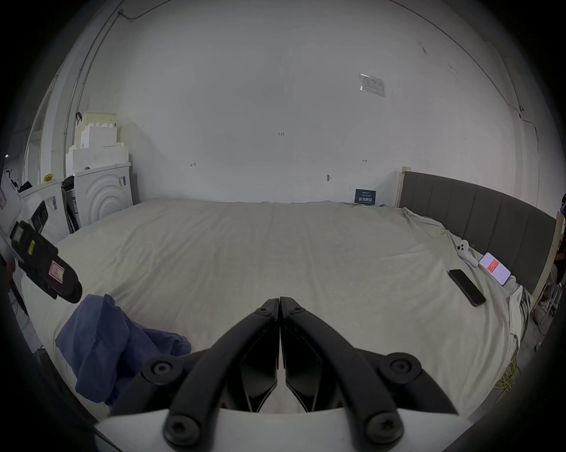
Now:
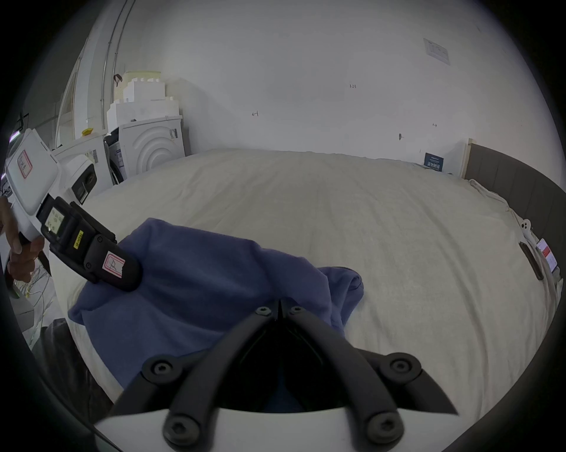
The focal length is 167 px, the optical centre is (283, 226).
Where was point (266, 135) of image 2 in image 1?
[203, 185]
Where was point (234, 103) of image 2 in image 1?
[175, 152]
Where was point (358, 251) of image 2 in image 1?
[208, 319]
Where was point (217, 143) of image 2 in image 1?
[161, 191]
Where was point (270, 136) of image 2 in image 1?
[206, 186]
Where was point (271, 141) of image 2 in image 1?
[207, 190]
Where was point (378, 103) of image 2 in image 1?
[306, 147]
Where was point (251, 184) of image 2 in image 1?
[163, 253]
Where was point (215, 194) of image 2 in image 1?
[137, 262]
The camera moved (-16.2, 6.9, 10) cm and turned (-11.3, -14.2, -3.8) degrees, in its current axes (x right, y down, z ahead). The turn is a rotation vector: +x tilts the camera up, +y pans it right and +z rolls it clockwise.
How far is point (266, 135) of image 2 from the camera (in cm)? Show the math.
Same point in image 1: (203, 185)
Lens distortion: too large to triangulate
Depth ≈ 103.0 cm
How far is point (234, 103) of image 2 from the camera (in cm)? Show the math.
Same point in image 1: (175, 152)
Lens distortion: too large to triangulate
Depth ≈ 94.3 cm
